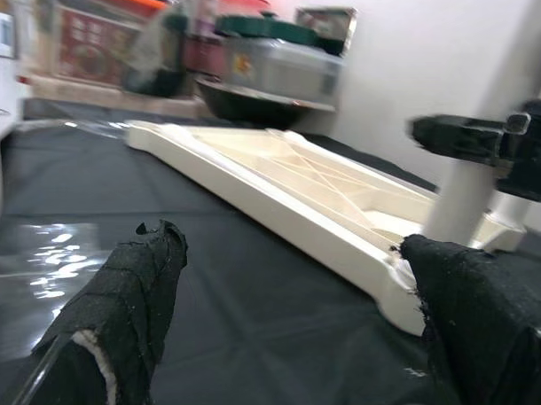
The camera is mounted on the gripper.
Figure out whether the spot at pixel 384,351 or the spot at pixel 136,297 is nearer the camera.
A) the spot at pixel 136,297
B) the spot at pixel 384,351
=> A
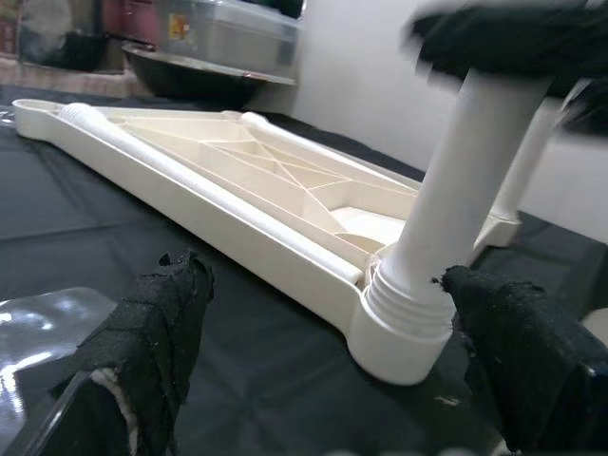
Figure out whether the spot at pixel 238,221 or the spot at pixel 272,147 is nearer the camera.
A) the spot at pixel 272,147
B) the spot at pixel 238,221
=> B
